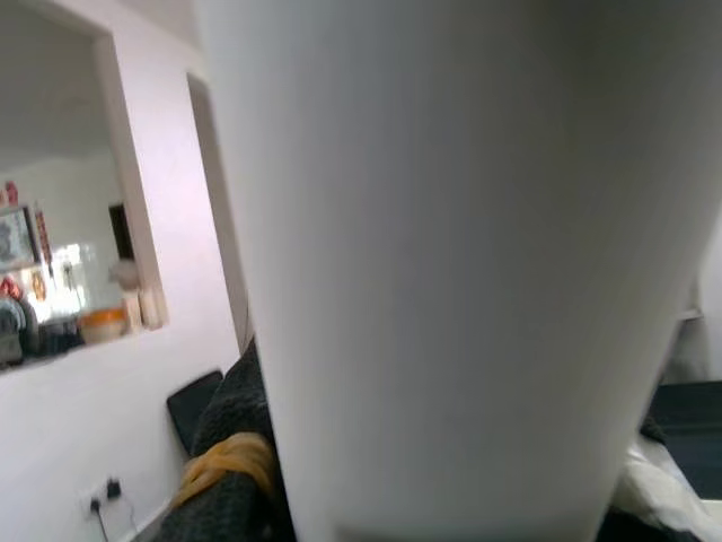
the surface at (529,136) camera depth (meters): 0.047
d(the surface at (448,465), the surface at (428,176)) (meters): 0.039
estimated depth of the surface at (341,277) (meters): 0.053
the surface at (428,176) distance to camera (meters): 0.048
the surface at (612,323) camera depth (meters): 0.053
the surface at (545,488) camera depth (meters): 0.064
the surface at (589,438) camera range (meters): 0.061
